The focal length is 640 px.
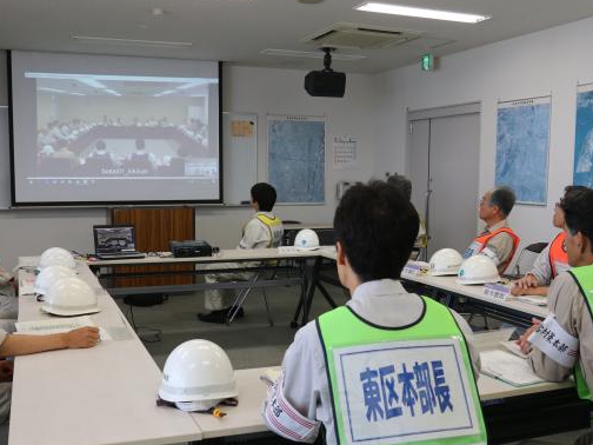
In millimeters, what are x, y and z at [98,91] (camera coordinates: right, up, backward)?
(-2263, 1497, -7252)

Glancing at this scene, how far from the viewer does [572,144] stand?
5.81 meters

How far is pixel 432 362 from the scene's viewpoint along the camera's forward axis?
4.64 feet

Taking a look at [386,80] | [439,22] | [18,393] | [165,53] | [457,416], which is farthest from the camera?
[386,80]

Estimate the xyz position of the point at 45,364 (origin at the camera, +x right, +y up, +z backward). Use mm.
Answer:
(-888, -501, -2206)

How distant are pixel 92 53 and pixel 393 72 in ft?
12.3

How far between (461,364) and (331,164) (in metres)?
7.23

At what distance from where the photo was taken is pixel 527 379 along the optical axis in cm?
215

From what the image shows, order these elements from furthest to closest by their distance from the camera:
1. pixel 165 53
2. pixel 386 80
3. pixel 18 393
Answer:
pixel 386 80 > pixel 165 53 > pixel 18 393

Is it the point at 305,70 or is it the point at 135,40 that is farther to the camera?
the point at 305,70

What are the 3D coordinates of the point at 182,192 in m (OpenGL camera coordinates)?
(-1.38, 0.36, -7.73)

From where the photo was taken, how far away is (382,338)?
139cm

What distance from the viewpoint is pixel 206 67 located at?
7.62 metres

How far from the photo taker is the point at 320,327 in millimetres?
1393

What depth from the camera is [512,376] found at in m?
2.18

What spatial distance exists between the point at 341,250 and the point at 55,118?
6.37 metres

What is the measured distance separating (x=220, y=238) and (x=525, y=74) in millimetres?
3940

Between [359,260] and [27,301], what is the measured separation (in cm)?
234

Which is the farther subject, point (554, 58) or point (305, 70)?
point (305, 70)

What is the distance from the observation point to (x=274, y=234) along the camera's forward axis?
5.81m

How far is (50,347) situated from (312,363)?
4.50 ft

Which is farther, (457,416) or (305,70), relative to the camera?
(305,70)

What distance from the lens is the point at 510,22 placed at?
579 centimetres
